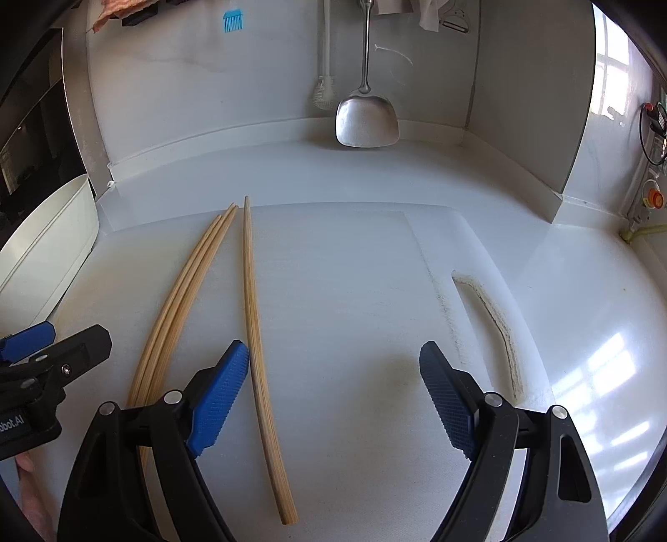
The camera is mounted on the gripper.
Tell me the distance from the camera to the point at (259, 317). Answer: 140 mm
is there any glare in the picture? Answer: yeah, bright light reflects off the shiny white counter on the right.
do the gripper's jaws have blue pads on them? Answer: yes, there are blue pads on the black jaws.
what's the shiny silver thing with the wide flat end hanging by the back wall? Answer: a metal spatula
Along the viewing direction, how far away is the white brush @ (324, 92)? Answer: 333 mm
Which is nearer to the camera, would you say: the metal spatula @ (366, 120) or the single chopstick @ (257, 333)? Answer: the single chopstick
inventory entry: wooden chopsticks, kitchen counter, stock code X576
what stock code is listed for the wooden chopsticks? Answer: X576
